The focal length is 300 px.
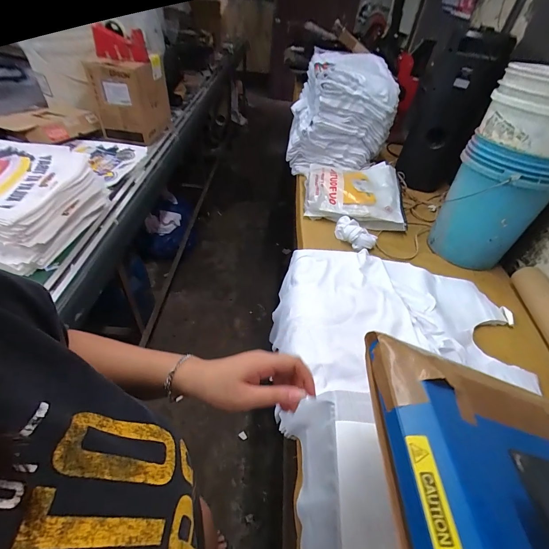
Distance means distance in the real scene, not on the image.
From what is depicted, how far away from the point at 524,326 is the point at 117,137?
1.581 meters

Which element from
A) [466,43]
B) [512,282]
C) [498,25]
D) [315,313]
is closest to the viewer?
[315,313]

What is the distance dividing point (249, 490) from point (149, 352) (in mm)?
1104

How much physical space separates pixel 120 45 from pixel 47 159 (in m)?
0.489

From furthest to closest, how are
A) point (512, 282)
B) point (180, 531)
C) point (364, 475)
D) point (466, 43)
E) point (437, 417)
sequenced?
point (466, 43)
point (512, 282)
point (364, 475)
point (437, 417)
point (180, 531)

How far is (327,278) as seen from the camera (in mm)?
909

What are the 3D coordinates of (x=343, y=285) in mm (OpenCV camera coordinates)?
(208, 34, 892)

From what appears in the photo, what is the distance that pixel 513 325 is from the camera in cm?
88.9

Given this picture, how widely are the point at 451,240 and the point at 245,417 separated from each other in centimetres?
109.1

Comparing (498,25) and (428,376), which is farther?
(498,25)

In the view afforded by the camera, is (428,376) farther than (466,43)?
No

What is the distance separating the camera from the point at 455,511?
10.08 inches

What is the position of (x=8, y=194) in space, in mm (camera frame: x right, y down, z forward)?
(-669, -202, 748)

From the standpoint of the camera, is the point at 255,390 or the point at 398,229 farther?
the point at 398,229

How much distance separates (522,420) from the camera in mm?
370

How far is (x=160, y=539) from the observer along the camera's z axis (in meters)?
0.214

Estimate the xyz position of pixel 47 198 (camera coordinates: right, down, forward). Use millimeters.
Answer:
(-606, -202, 791)

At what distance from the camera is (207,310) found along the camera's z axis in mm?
1753

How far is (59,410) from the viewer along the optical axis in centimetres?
19.5

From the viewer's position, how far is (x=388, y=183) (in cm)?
131.7

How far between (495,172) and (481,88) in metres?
0.600

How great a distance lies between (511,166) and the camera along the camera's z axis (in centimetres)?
83.5

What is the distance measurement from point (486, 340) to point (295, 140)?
117.0 cm
